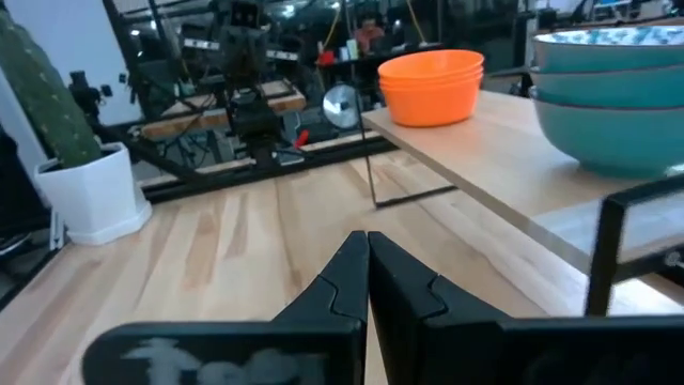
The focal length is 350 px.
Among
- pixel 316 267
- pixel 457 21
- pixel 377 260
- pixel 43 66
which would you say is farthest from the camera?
pixel 457 21

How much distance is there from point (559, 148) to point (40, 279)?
671 millimetres

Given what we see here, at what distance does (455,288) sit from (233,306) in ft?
1.21

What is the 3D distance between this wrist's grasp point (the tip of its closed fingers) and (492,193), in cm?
15.8

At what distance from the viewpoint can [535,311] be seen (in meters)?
0.32

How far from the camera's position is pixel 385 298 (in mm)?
81

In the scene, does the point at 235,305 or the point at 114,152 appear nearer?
the point at 235,305

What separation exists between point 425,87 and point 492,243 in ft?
0.67

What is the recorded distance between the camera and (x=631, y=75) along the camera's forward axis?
0.567ft

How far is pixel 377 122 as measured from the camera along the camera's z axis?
1.499 ft

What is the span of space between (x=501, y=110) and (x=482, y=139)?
0.11 meters

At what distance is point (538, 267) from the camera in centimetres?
37.0

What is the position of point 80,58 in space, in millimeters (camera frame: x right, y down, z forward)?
(-1916, -980, 2536)

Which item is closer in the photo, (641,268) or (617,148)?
(641,268)

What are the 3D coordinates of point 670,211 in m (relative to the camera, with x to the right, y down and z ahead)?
(0.175, 0.011, 0.181)

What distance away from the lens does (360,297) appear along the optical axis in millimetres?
65

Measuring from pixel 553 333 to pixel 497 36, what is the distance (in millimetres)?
5129

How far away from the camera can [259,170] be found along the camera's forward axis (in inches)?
29.52

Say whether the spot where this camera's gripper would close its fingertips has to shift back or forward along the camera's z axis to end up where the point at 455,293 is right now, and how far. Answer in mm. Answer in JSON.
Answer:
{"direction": "back", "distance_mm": 43}

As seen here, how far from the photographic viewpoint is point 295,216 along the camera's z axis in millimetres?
570

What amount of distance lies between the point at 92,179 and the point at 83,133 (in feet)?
0.27

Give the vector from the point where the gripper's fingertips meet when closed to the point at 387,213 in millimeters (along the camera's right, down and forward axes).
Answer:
(62, 16, 424)

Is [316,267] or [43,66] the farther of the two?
[43,66]

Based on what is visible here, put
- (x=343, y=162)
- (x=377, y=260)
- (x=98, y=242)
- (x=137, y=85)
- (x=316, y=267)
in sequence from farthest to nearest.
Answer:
(x=137, y=85) → (x=343, y=162) → (x=98, y=242) → (x=316, y=267) → (x=377, y=260)

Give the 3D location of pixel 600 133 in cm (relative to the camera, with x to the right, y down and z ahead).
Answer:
(14.8, -3.3, 19.5)

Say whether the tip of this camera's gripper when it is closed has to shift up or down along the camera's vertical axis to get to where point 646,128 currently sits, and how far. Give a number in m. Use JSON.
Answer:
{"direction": "up", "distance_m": 0.051}

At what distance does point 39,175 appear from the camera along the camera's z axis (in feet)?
1.70
